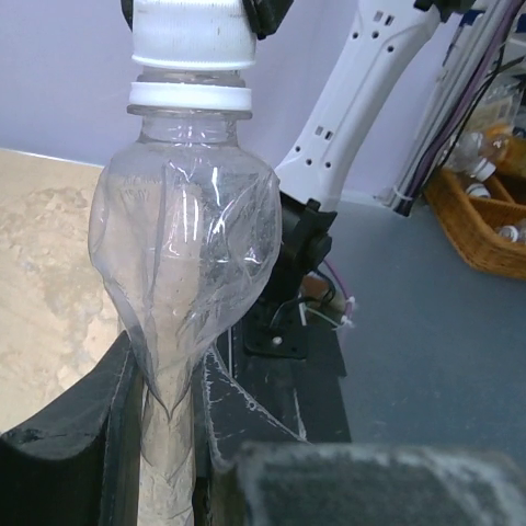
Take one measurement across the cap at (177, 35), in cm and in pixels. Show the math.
Physical size ≈ 2.8 cm
Endpoints: (133, 35), (254, 35)
Size in the image = 254 - 133 = 121 px
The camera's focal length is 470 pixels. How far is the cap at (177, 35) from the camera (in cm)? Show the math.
Depth = focal length · physical size / size in the image = 470 · 2.8 / 121 = 10.9 cm
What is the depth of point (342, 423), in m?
0.462
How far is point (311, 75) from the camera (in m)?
0.700
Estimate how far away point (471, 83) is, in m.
0.665
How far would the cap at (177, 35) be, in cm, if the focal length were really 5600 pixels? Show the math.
Depth = focal length · physical size / size in the image = 5600 · 2.8 / 121 = 129.6 cm
